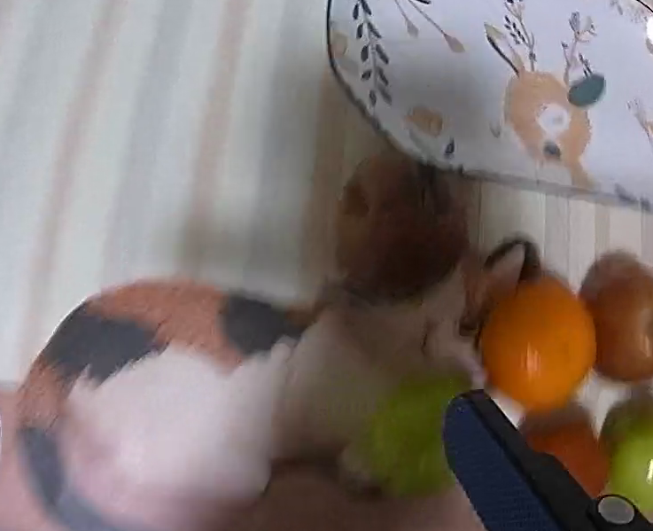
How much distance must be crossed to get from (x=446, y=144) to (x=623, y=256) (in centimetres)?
13.8

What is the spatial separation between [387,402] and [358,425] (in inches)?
0.75

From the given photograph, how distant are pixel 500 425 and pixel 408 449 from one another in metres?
0.158

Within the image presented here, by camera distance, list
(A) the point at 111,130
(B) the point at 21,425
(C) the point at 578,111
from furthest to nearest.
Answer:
(C) the point at 578,111 → (A) the point at 111,130 → (B) the point at 21,425

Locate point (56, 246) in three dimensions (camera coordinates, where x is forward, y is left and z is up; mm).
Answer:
(266, 144, 9)

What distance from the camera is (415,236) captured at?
29.2 centimetres

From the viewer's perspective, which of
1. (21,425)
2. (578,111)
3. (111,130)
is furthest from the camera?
(578,111)

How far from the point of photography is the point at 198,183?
281mm

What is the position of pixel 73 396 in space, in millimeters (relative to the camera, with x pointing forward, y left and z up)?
(256, 129, -71)

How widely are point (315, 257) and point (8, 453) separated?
0.200m

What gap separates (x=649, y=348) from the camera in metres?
0.249

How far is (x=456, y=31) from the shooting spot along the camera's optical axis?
307 mm

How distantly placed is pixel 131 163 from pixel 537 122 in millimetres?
239

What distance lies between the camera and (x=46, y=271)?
0.264 m

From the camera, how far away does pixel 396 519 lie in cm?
27.0

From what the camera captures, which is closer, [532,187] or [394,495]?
[394,495]

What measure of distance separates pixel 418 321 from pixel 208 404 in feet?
0.383

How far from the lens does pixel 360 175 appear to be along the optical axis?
0.964 feet

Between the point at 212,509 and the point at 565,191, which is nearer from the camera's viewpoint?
the point at 212,509

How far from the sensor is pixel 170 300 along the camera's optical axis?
270 millimetres

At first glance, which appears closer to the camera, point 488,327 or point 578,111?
point 488,327

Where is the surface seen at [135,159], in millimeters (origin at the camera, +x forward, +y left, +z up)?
(279, 103, 58)

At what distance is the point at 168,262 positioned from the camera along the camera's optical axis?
274mm
